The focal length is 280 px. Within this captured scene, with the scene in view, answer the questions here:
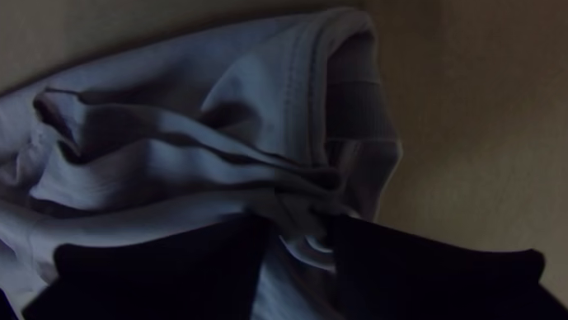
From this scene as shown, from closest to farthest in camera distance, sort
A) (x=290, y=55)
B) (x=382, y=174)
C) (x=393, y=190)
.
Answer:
(x=290, y=55)
(x=382, y=174)
(x=393, y=190)

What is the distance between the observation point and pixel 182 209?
0.298 feet

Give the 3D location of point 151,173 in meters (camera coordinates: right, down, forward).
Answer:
(-0.048, 0.005, 0.095)

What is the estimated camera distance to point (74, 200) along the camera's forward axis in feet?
0.319

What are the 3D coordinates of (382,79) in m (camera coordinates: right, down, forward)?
(0.038, -0.031, 0.101)

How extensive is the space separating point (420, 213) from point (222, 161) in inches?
3.65

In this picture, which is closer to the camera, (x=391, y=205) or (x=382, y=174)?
(x=382, y=174)

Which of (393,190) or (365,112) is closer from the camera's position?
(365,112)

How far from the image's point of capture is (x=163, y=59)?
0.087 m

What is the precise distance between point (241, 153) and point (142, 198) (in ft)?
0.148

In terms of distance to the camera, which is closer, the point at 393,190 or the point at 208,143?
the point at 208,143

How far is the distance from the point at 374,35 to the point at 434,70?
3.5cm

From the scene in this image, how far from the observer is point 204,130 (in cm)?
8.8

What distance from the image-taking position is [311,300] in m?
0.100

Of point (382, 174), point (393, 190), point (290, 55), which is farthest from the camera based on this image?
point (393, 190)

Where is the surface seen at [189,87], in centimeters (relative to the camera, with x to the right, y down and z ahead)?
(-3.3, -2.4, 9.1)

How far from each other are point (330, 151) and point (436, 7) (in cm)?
7.3

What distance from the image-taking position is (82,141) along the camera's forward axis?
98 mm

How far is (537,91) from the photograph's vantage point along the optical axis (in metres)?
0.095

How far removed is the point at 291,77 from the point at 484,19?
3.61 inches

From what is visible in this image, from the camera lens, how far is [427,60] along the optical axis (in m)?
0.097

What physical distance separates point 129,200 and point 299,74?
0.254 ft

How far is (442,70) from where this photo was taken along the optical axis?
9.8 cm
